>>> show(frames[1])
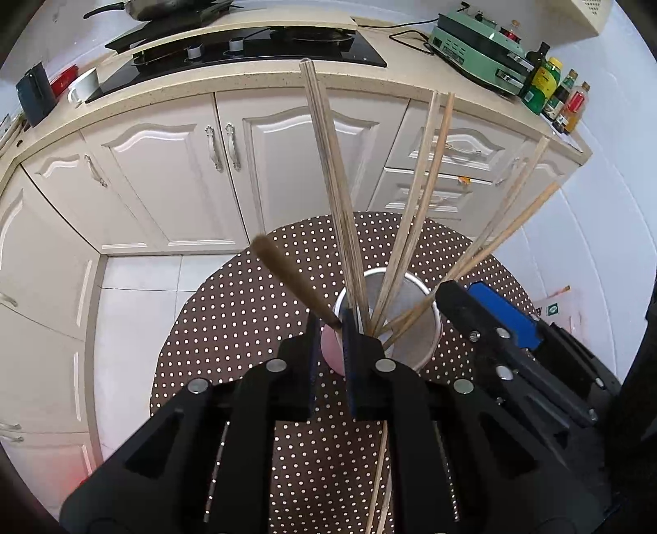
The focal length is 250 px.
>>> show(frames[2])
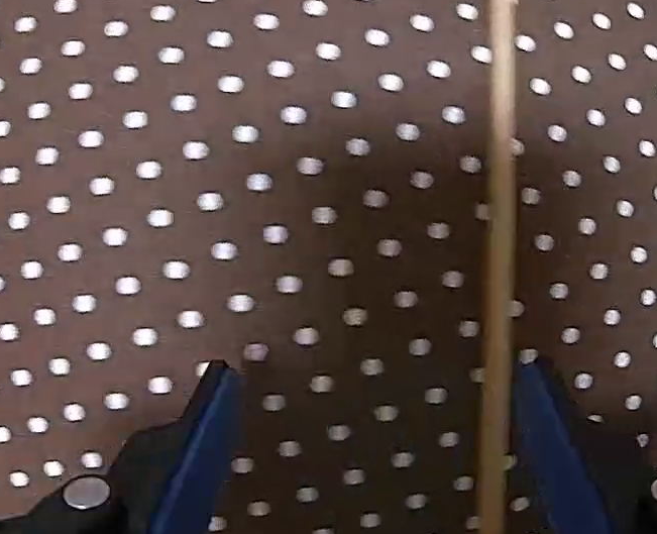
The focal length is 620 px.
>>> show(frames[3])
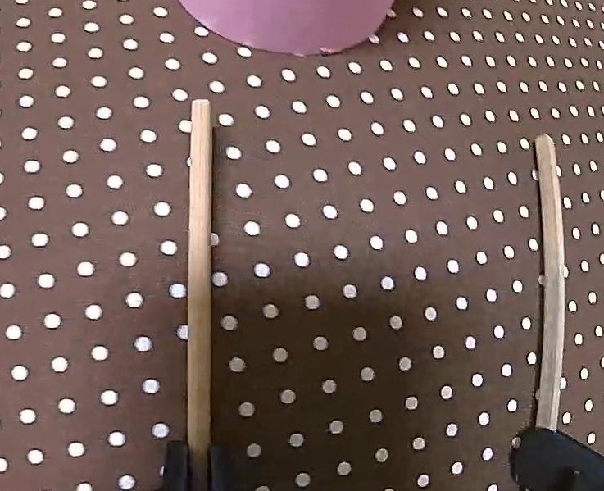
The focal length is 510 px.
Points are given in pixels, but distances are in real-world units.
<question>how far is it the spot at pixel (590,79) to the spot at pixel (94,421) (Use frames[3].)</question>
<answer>0.17 m.</answer>
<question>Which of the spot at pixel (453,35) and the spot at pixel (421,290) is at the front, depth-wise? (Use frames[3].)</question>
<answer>The spot at pixel (421,290).</answer>
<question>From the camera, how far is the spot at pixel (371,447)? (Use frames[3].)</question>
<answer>0.10 m.</answer>
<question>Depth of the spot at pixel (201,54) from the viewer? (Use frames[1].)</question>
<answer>0.37 m.</answer>
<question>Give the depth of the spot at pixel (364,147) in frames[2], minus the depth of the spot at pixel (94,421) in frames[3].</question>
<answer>0.04 m.</answer>
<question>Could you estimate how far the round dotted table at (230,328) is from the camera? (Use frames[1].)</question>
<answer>0.24 m.</answer>
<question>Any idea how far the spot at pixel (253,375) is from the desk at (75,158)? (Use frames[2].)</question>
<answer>0.06 m.</answer>
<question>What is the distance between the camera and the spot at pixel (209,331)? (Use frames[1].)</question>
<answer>0.24 m.</answer>
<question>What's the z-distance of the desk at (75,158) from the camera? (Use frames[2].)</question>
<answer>0.12 m.</answer>
